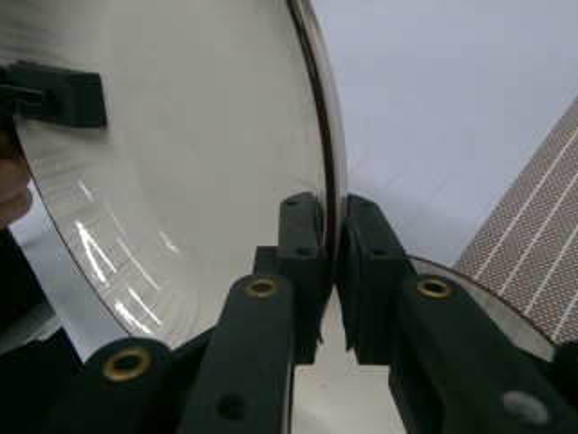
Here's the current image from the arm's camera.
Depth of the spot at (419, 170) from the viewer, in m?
0.249 m
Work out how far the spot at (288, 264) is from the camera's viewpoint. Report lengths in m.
0.077 m
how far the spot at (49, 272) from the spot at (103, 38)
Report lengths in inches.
8.8 in
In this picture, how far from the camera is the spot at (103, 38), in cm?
16.1 cm
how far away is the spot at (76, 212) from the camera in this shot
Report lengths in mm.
190 mm
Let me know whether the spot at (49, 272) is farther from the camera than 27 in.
no
